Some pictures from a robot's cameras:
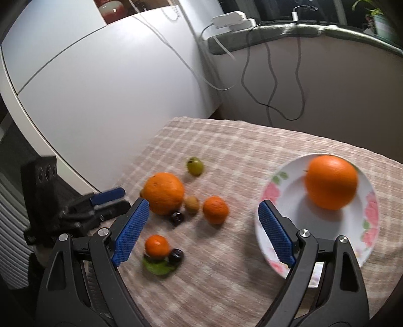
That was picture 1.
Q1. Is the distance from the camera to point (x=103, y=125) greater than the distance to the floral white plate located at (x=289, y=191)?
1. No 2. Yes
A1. 2.

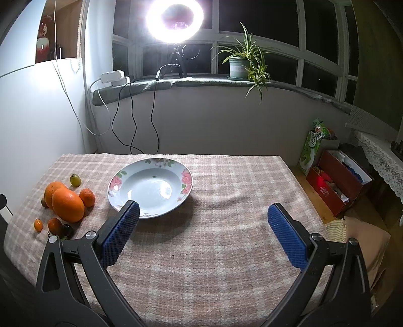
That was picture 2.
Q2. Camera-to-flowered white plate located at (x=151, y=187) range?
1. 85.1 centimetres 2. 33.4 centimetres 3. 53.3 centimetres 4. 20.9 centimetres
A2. 2.

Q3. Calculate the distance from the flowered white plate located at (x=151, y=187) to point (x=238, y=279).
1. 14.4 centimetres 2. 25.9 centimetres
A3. 2.

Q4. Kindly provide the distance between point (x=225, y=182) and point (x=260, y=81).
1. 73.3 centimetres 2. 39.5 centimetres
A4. 2.

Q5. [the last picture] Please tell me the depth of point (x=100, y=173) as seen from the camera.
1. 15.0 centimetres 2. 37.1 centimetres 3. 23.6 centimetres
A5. 2.

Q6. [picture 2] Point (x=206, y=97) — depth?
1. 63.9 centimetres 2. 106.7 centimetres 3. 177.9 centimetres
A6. 1.

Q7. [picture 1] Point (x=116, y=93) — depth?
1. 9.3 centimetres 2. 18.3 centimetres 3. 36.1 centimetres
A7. 3.

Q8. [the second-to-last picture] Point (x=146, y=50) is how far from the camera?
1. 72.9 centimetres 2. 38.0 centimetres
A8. 2.

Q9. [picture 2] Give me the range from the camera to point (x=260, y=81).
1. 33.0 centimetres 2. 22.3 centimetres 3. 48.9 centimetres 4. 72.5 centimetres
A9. 3.

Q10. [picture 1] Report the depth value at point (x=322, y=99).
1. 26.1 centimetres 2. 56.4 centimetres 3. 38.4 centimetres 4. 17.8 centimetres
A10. 3.

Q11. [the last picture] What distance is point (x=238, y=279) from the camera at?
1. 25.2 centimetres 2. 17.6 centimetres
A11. 2.

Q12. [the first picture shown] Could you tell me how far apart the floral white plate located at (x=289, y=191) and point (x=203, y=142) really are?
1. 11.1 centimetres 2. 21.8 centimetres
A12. 2.

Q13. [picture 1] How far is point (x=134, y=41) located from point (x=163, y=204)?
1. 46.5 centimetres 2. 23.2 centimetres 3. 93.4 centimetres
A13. 1.

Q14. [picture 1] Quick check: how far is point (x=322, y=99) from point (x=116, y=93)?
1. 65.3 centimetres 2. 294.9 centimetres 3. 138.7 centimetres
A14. 1.

